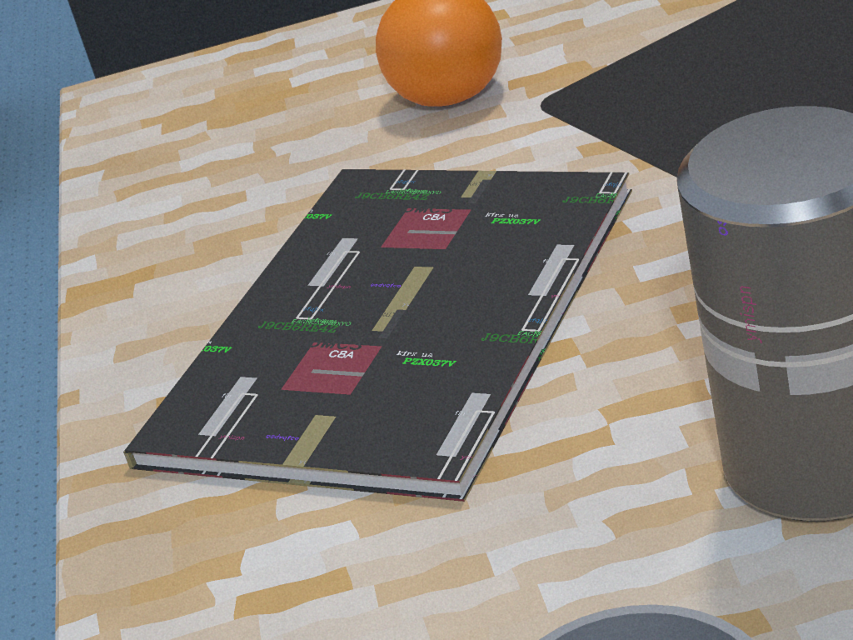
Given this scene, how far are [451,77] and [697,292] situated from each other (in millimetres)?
323

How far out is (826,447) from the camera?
563 mm

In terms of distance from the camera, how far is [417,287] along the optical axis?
29.04 inches

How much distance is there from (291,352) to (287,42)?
321 millimetres

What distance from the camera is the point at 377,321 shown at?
723 mm

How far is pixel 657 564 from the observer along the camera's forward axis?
1.921ft

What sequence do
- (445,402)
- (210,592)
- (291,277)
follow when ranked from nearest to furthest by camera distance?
1. (210,592)
2. (445,402)
3. (291,277)

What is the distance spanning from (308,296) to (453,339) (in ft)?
0.262

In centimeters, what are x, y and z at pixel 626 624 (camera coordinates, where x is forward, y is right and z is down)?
(46.2, 5.2, 7.8)

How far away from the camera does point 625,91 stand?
2.819ft

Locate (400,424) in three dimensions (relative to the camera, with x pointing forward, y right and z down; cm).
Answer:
(66.3, -1.0, 3.9)

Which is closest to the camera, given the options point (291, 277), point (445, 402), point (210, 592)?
point (210, 592)

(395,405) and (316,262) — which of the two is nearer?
(395,405)

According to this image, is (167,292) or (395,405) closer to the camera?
(395,405)

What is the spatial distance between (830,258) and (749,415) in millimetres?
66

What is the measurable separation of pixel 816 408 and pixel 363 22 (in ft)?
1.654

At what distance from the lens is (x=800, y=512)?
0.580 meters

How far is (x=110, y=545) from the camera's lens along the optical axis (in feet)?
2.154

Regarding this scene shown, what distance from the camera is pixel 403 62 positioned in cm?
85.8

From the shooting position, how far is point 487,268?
2.421 feet

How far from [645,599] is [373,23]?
496 mm

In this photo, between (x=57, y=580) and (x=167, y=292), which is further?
(x=167, y=292)

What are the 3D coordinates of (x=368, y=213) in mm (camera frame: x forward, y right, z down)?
(797, -26, -47)
